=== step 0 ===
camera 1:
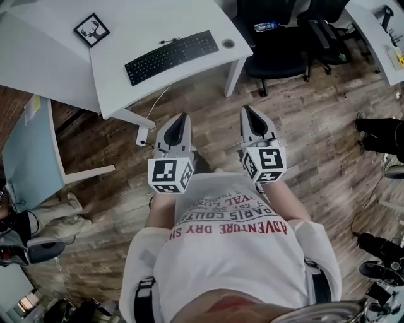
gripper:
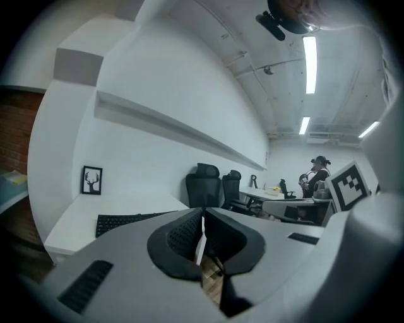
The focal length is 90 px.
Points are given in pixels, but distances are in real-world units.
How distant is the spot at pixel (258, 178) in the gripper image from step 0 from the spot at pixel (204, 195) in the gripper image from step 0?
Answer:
~338.9 cm
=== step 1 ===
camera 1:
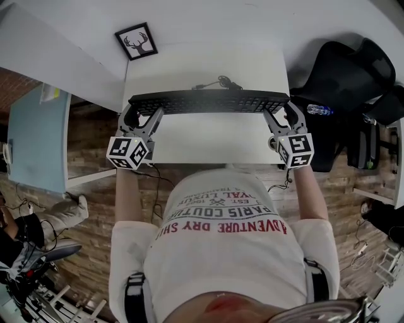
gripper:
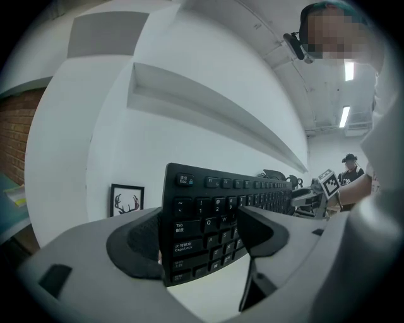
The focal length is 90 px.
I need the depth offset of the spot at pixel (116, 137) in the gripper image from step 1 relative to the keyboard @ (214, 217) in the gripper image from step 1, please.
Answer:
~24.2 cm
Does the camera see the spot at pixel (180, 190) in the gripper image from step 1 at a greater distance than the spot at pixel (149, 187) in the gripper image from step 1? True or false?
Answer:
false
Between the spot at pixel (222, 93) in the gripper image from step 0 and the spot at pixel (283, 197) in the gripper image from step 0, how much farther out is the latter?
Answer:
~22.6 cm
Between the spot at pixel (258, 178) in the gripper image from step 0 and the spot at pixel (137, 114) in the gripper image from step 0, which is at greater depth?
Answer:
the spot at pixel (258, 178) in the gripper image from step 0
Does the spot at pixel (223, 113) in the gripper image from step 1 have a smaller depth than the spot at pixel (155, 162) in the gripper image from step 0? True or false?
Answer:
true
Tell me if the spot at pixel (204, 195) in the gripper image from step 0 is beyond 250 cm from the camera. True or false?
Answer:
false
